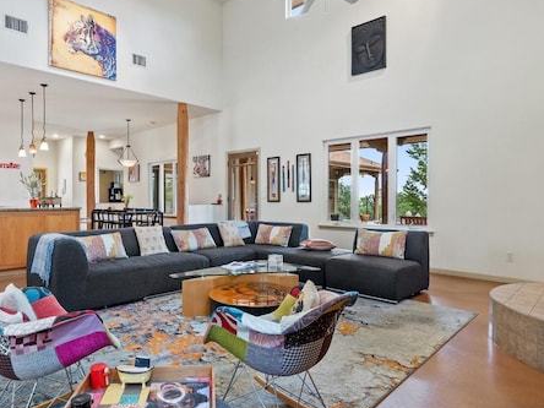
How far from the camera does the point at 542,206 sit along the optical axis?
5.25 meters

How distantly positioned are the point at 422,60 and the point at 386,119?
1.01 metres

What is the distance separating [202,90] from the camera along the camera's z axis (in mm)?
8210

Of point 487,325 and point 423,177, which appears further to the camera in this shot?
point 423,177

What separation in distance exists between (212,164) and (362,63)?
13.4ft

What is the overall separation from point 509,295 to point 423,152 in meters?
3.26

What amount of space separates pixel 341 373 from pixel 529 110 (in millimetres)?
4682

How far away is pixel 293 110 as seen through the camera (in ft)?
25.0

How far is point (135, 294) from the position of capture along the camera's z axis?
397 cm

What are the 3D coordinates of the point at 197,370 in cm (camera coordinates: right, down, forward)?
(-34, 75, 166)

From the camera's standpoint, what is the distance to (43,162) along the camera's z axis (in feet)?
38.1

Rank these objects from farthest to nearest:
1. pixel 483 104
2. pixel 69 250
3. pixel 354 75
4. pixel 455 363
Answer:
pixel 354 75 → pixel 483 104 → pixel 69 250 → pixel 455 363

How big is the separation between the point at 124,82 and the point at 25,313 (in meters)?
5.58

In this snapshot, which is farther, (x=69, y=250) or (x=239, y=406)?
(x=69, y=250)

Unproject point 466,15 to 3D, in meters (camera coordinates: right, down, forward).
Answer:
(2.80, -2.75, 5.75)

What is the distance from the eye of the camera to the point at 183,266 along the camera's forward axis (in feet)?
14.5

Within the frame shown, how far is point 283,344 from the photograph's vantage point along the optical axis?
69.1 inches

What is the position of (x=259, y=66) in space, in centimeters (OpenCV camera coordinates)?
(-31, -301, 816)

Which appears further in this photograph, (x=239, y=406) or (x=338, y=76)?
(x=338, y=76)

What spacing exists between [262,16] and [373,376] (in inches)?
304

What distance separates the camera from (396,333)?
330 cm

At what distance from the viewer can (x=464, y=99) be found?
5.77 m

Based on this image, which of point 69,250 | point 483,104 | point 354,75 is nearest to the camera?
point 69,250
